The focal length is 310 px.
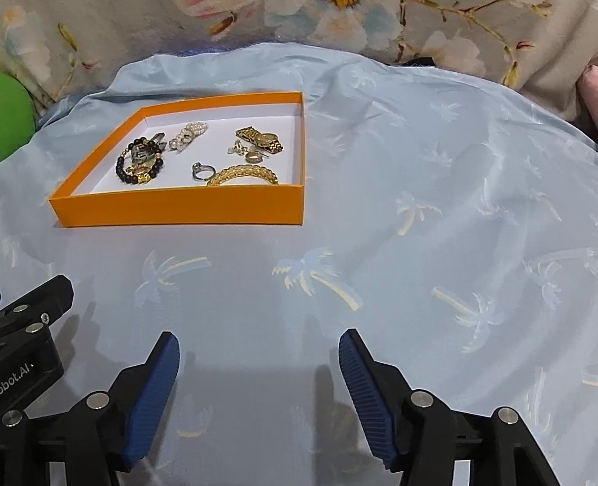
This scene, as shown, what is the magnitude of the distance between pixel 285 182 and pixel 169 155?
5.36 inches

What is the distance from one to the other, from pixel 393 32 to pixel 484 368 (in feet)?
1.683

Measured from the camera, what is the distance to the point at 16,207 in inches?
9.61

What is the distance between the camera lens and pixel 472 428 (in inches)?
2.67

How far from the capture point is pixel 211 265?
185 millimetres

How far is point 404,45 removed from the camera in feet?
1.471

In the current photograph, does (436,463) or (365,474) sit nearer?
(436,463)

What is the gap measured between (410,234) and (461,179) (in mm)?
102

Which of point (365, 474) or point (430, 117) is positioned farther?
point (430, 117)

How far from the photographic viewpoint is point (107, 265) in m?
0.184

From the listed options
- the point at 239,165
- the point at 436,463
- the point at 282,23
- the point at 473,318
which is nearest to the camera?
the point at 436,463

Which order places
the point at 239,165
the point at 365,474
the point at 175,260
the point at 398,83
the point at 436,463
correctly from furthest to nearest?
the point at 398,83
the point at 239,165
the point at 175,260
the point at 365,474
the point at 436,463

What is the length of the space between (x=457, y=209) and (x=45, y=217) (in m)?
0.365

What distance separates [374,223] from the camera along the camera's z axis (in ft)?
0.700

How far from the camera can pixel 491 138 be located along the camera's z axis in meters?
0.299

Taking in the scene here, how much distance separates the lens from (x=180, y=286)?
17.3cm

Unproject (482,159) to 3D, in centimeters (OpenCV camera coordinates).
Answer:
(18.8, -8.5, 27.3)

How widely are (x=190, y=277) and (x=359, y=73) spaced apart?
356 mm

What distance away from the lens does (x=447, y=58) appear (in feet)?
1.470

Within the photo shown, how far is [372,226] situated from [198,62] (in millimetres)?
391

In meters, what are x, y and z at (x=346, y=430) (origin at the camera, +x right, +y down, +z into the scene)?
(0.022, 0.078, 0.115)

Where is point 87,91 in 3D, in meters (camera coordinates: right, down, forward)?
(-0.395, -0.304, 0.458)
